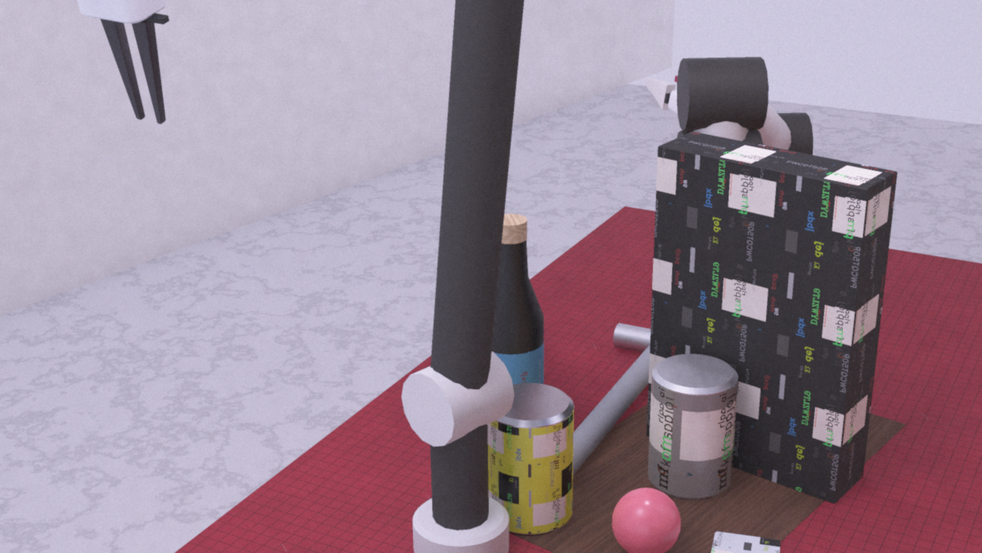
1. How wide does the can near column 692, row 426 measure?
A: 54 centimetres
B: 7 centimetres
C: 14 centimetres
D: 28 centimetres
B
2. What is the length of the can near column 692, row 426 at its widest or tallest, whichever is longer?
A: 101 centimetres
B: 25 centimetres
C: 51 centimetres
D: 13 centimetres
D
